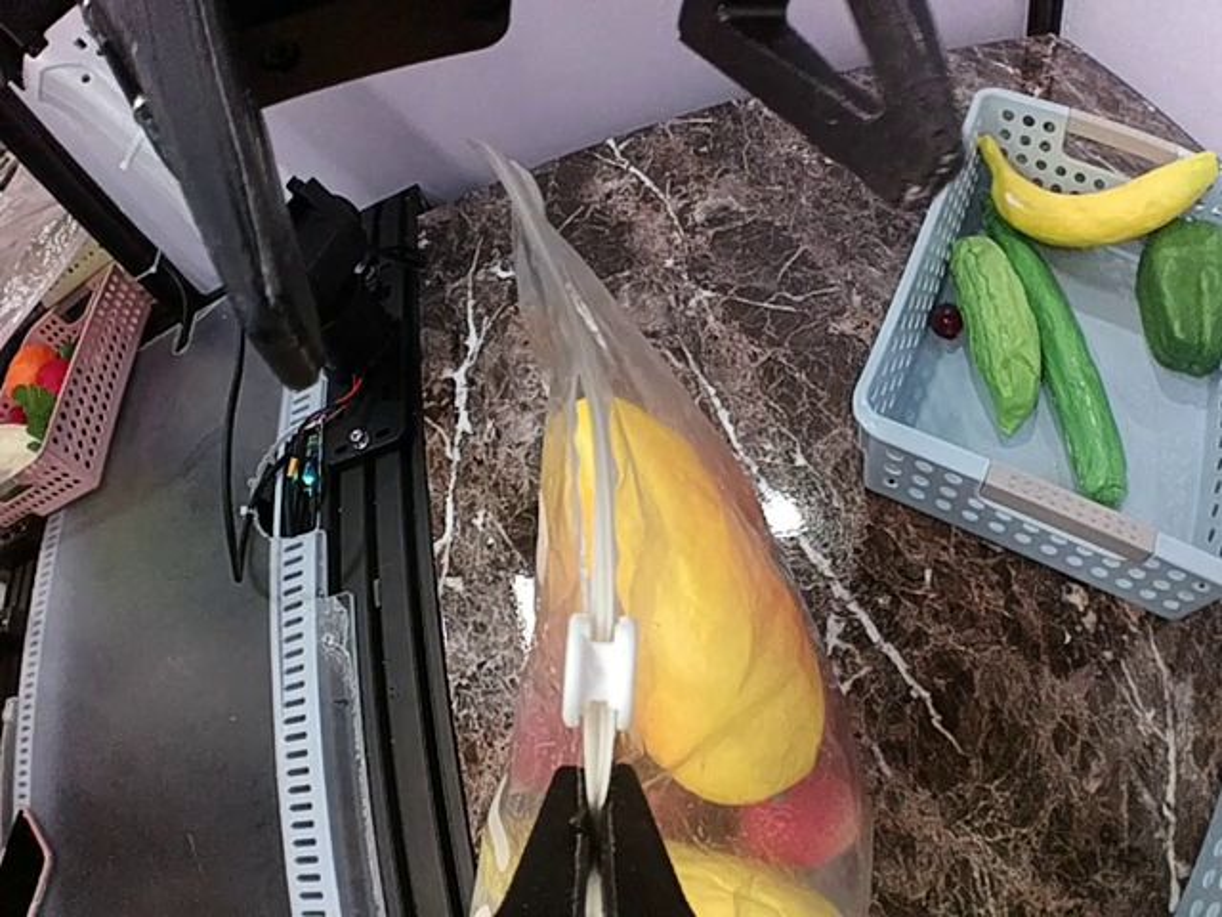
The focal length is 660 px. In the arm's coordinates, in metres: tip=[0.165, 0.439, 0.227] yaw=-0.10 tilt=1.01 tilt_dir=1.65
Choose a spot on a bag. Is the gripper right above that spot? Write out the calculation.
Bag: at (659, 564)
Where the gripper would land: (720, 801)
Offset right in the picture ~ 0.006 m, ignoring height (the point only appears left of the landing spot because of the viewpoint)
Offset up in the picture ~ 0.050 m
Picture right, in the arm's axes = (cos(yaw), sin(yaw)) = (cos(-0.10), sin(-0.10)) = (0.995, -0.100)
Picture up, in the arm's axes = (-sin(yaw), cos(yaw)) = (0.100, 0.995)
Move = offset right * picture right + offset up * picture up = 0.006 * (0.995, -0.100) + 0.050 * (0.100, 0.995) = (0.011, 0.049) m
Goal = tip + move = (0.165, 0.439) + (0.011, 0.049) = (0.176, 0.488) m
Length of the move = sqrt(0.011**2 + 0.049**2) = 0.050 m
Lined up (within 0.02 m)? 0.050 >= 0.02, so no
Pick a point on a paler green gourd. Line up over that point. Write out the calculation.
Paler green gourd: at (1003, 335)
Where the gripper would land: (720, 801)
Offset right in the picture ~ 0.177 m
Offset up in the picture ~ 0.203 m
Picture right, in the arm's axes = (cos(yaw), sin(yaw)) = (cos(-0.10), sin(-0.10)) = (0.995, -0.100)
Picture up, in the arm's axes = (-sin(yaw), cos(yaw)) = (0.100, 0.995)
Move = offset right * picture right + offset up * picture up = 0.177 * (0.995, -0.100) + 0.203 * (0.100, 0.995) = (0.196, 0.184) m
Goal = tip + move = (0.165, 0.439) + (0.196, 0.184) = (0.361, 0.623) m
Length of the move = sqrt(0.196**2 + 0.184**2) = 0.269 m
Lined up already (within 0.02 m)? 0.269 >= 0.02, so no
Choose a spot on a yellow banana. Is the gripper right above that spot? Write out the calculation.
Yellow banana: at (1127, 211)
Where the gripper would land: (720, 801)
Offset right in the picture ~ 0.281 m
Offset up in the picture ~ 0.256 m
Picture right, in the arm's axes = (cos(yaw), sin(yaw)) = (cos(-0.10), sin(-0.10)) = (0.995, -0.100)
Picture up, in the arm's axes = (-sin(yaw), cos(yaw)) = (0.100, 0.995)
Move = offset right * picture right + offset up * picture up = 0.281 * (0.995, -0.100) + 0.256 * (0.100, 0.995) = (0.305, 0.227) m
Goal = tip + move = (0.165, 0.439) + (0.305, 0.227) = (0.470, 0.666) m
Length of the move = sqrt(0.305**2 + 0.227**2) = 0.380 m
Lined up (within 0.02 m)? 0.380 >= 0.02, so no
